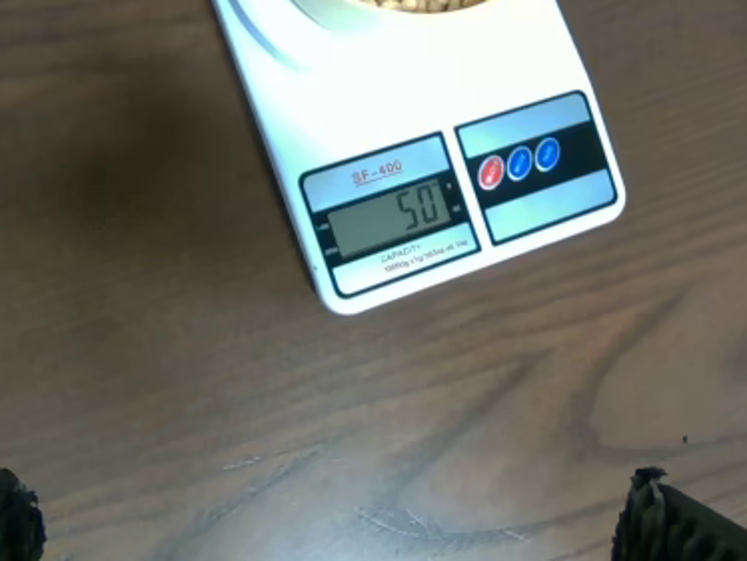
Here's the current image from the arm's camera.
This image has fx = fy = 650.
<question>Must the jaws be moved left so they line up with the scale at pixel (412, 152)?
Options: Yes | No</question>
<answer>No</answer>
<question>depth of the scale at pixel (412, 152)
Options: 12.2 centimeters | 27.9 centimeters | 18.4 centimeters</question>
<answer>27.9 centimeters</answer>
